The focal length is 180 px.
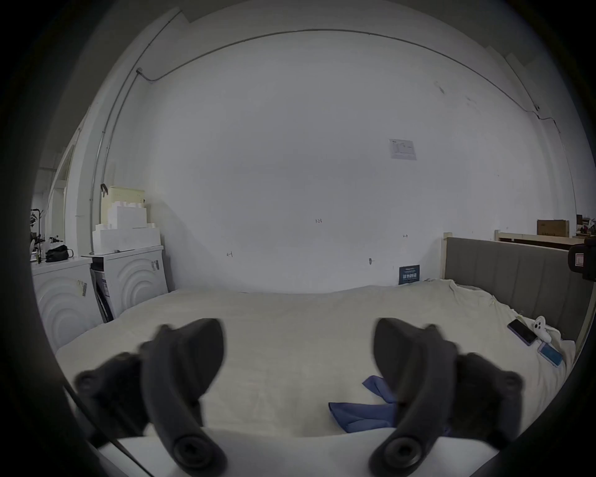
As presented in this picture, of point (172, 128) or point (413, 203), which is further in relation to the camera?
point (172, 128)

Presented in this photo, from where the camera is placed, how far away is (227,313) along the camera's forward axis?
79.1 cm

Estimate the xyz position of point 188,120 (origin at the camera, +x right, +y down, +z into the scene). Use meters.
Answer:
(-1.016, -1.099, 1.178)

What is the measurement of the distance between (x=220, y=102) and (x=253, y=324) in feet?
5.58

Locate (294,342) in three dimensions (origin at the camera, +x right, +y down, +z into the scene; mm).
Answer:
(-16, 373, 568)

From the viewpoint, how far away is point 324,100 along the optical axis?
1063mm

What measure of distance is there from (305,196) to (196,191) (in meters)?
0.86

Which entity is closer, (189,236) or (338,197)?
(338,197)

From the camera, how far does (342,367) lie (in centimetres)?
41.6

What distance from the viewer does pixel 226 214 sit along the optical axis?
1.19m

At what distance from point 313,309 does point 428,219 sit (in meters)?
1.02

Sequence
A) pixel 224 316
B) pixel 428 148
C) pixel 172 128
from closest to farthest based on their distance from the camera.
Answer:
pixel 224 316, pixel 428 148, pixel 172 128

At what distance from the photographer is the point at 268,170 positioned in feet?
3.75

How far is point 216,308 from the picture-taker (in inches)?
32.94

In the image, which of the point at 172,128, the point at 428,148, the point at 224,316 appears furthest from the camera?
the point at 172,128

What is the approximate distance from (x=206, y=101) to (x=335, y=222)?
1589 millimetres

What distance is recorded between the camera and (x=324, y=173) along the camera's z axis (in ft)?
3.64

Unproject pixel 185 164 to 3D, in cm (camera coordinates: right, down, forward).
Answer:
(-95.3, -63.4, 120.4)

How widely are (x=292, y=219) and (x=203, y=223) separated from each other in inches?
27.24

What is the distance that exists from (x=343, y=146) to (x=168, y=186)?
4.870 feet

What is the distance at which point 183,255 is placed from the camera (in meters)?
1.25

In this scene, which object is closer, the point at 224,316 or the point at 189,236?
the point at 224,316

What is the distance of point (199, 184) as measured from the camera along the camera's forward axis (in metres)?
1.20
